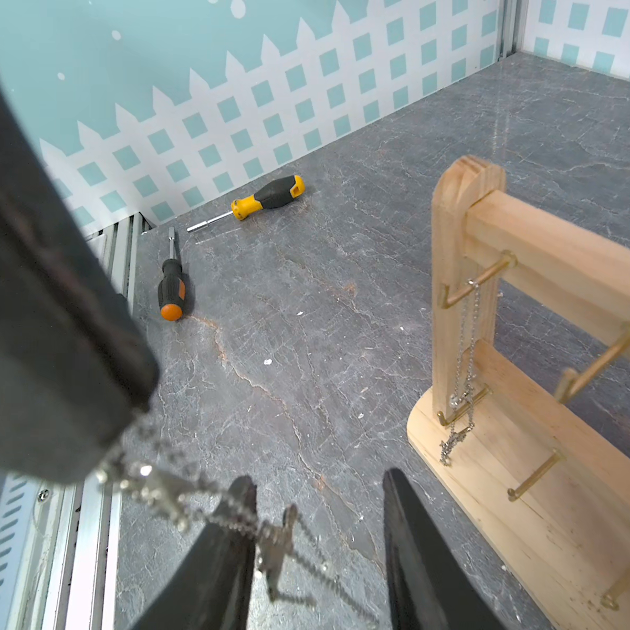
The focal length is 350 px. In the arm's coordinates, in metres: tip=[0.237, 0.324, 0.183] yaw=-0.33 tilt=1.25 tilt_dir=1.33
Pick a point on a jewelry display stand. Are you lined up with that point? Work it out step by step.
Jewelry display stand: pixel (584, 305)
Spot straight below the gripper: (390, 599)
Error right in the picture ≈ 0.084 m
Error up in the picture ≈ 0.045 m
Picture right, in the arm's axes = (cos(yaw), sin(yaw)) = (cos(-0.33), sin(-0.33)) = (0.946, -0.324)
Picture up, in the arm's axes = (-sin(yaw), cos(yaw)) = (0.324, 0.946)
Move = error right × picture right + error up × picture up = 0.084 × (0.946, -0.324) + 0.045 × (0.324, 0.946) = (0.094, 0.015) m
New position = tip + move = (0.237, 0.324) + (0.094, 0.015) = (0.331, 0.339) m
Distance to move = √(0.094² + 0.015²) = 0.095 m
Lined up (within 0.02 m)? 0.095 ≥ 0.02, so no
